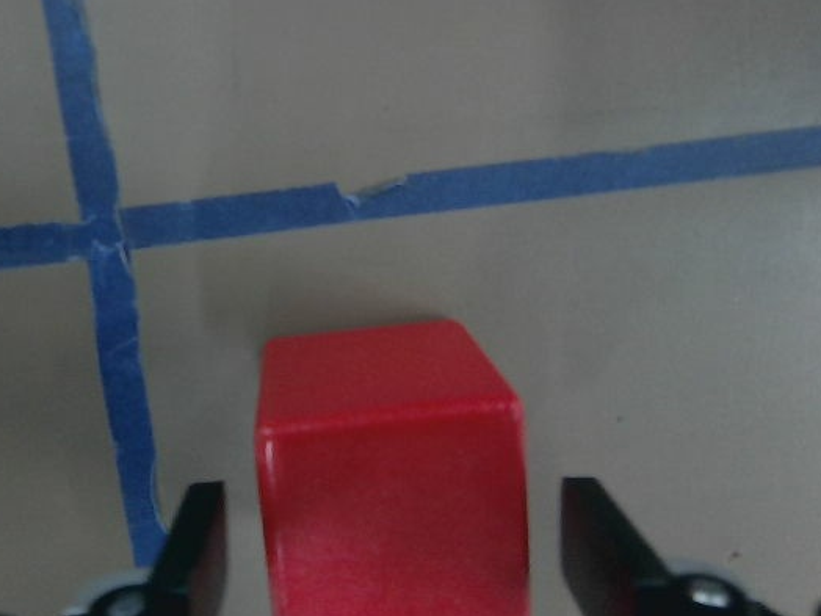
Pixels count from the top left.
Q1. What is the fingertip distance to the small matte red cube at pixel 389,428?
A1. Roughly 1.5 inches

